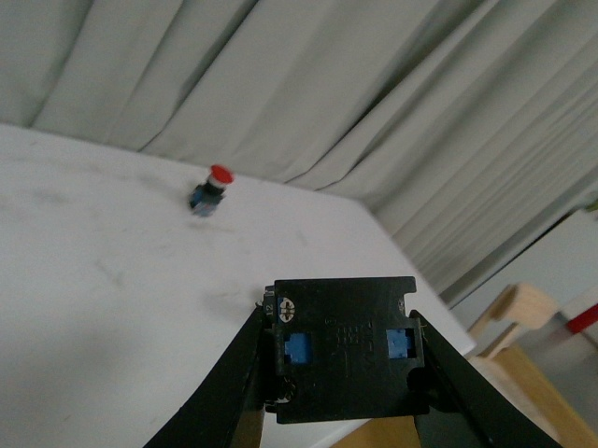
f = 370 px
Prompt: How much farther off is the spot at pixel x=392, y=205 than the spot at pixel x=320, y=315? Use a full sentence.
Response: Along the optical axis, the spot at pixel x=392, y=205 is offset behind the spot at pixel x=320, y=315 by 1015 millimeters.

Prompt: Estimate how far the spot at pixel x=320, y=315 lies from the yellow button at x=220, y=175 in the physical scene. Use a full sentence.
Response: From the yellow button at x=220, y=175 to the spot at pixel x=320, y=315 it is 484 millimeters.

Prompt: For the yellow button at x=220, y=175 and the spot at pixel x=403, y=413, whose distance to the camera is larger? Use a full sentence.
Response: From the camera's viewpoint, the farther of the yellow button at x=220, y=175 and the spot at pixel x=403, y=413 is the yellow button at x=220, y=175.

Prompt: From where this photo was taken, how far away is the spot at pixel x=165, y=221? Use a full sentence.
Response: Judging by eye, the spot at pixel x=165, y=221 is 509 millimeters from the camera.

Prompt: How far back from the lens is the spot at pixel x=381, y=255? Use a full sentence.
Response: In this image, the depth of the spot at pixel x=381, y=255 is roughly 901 millimeters.

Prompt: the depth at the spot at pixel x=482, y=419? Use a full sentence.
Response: From the lens, the spot at pixel x=482, y=419 is about 63 millimeters away.

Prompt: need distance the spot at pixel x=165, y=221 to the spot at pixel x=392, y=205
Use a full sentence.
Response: Going straight from the spot at pixel x=165, y=221 to the spot at pixel x=392, y=205 covers 746 millimeters.

